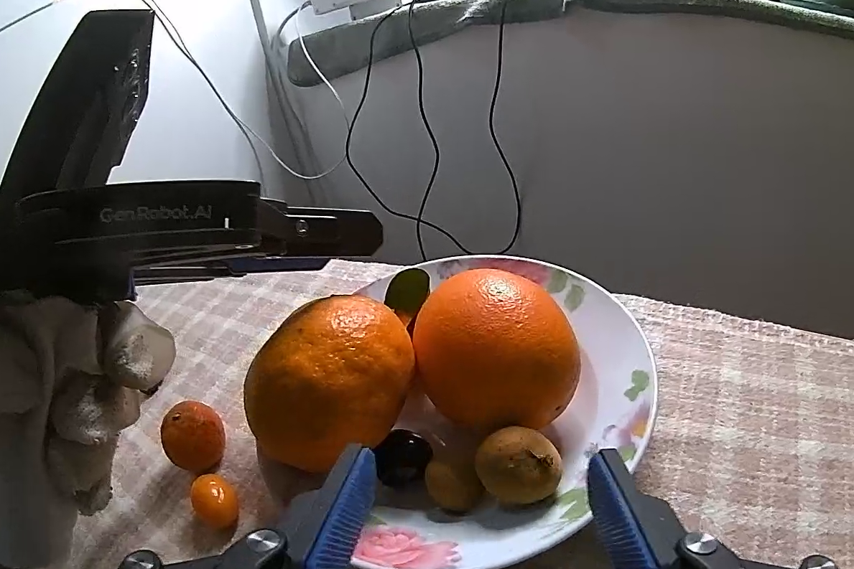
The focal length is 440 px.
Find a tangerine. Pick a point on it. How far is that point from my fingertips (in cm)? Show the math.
Where the fingertips would meet: pixel (480, 465), depth ≈ 12.9 cm
Tangerine: pixel (495, 344), depth ≈ 15.5 cm
Forward = object depth − fingertip depth = 15.5 − 12.9 = 2.6 cm
Right of the fingertips ≈ 0.6 cm
Down from the fingertips ≈ -3.6 cm
Distance = √(forward² + right² + down²) = √(2.6² + 0.6² + (-3.6)²) = 4.5 cm
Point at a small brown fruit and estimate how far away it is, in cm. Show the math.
Pixel: (516, 461)
Edges: (482, 484), (555, 447)
Size in the image = √((555 − 482)² + (484 − 447)²) = 82 px
Real size ≈ 2.8 cm
Distance = focal length × real size / size in the image = 440 × 2.8 / 82 = 15.0 cm
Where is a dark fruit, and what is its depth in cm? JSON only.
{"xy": [404, 458], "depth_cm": 17.1}
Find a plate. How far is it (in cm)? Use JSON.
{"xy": [411, 539], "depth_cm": 14.4}
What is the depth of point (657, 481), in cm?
16.8
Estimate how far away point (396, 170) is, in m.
0.569
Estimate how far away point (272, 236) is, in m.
0.131
